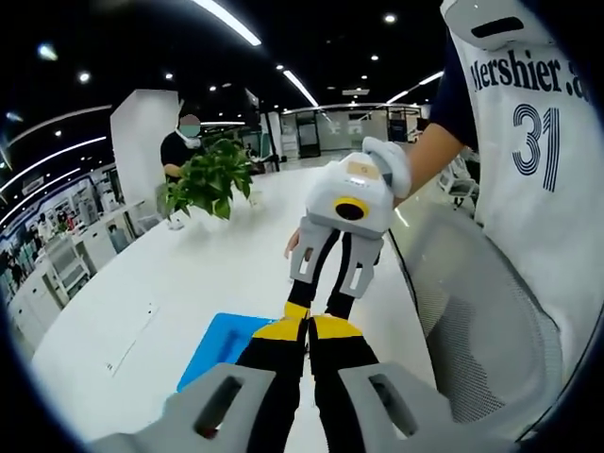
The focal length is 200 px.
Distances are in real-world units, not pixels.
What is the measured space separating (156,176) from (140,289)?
2920 mm

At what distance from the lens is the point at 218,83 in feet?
9.77

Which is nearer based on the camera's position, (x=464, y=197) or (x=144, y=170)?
(x=464, y=197)

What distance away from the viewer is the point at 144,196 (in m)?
2.27

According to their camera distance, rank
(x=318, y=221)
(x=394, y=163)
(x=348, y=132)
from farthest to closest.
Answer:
(x=348, y=132)
(x=318, y=221)
(x=394, y=163)

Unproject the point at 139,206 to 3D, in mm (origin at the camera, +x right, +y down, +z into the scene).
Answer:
(-2346, -305, 2082)

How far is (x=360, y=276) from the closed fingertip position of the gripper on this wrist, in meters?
0.08

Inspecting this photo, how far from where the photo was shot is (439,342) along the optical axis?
0.773 feet

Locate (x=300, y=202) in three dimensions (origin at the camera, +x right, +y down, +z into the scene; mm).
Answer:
(-21, -119, 929)

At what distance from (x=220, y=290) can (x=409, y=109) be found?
6.67m

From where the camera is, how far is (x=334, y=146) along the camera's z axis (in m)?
5.45

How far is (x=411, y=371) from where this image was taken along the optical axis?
20.1 cm

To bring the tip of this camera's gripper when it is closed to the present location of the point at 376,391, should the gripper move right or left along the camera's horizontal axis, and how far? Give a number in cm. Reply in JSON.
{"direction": "right", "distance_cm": 1.8}

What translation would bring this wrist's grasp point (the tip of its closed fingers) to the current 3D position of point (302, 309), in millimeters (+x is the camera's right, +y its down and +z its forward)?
(-6, 13, 51)

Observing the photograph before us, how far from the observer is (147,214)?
7.185 feet

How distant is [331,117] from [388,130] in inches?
68.39

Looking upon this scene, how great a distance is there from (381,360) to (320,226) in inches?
8.89

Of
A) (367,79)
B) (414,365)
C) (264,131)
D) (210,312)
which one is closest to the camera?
(414,365)

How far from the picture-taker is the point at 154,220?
2.01 metres

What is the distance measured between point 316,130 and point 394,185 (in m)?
5.86

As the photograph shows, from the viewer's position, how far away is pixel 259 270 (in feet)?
1.60

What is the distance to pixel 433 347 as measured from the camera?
23.3cm

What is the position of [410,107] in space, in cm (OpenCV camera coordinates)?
(321.7, -370.2, 466.6)

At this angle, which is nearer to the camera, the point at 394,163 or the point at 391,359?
the point at 394,163

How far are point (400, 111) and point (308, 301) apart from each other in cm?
654.7

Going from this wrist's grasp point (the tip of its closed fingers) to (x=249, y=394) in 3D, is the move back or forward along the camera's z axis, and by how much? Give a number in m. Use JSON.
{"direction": "back", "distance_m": 0.073}

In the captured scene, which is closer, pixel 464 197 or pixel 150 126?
pixel 464 197
